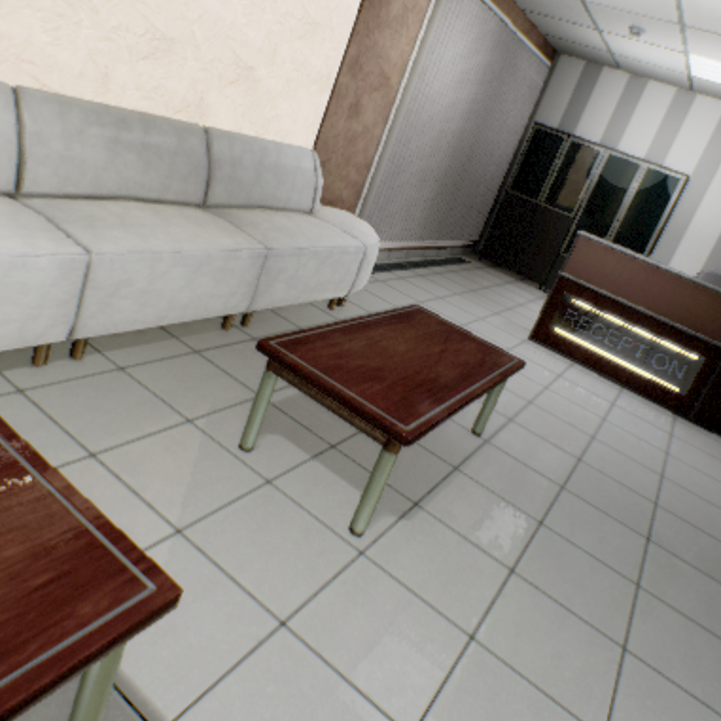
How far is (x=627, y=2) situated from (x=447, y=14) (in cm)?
166

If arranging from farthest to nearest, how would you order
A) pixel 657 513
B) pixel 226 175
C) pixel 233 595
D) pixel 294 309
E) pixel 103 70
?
pixel 294 309 → pixel 226 175 → pixel 657 513 → pixel 103 70 → pixel 233 595

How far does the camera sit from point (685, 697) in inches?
95.8

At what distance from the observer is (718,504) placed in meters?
4.14

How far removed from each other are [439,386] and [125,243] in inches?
64.6

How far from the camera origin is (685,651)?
2.67 m

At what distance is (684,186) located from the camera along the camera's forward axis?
7.82 m

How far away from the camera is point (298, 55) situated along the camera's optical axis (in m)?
4.30

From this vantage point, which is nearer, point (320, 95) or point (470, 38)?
point (320, 95)

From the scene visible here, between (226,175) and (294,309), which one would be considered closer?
(226,175)

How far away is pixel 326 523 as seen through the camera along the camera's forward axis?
2.59m

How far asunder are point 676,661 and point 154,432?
2364 mm

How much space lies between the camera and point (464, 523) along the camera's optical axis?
9.62 ft

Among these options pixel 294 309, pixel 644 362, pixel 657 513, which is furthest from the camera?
pixel 644 362

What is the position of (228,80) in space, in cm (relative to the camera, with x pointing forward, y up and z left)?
(390, 190, 89)

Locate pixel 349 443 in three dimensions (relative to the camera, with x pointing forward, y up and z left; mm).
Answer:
(3196, -406, 54)

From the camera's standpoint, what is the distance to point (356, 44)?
4720 millimetres

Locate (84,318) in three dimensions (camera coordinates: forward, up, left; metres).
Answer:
(2.83, 0.21, 1.27)

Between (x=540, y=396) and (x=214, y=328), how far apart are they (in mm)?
2568

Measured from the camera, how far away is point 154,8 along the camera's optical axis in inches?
127

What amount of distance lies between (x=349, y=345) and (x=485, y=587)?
3.89ft

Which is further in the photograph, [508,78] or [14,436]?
[508,78]

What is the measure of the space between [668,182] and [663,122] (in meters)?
1.06
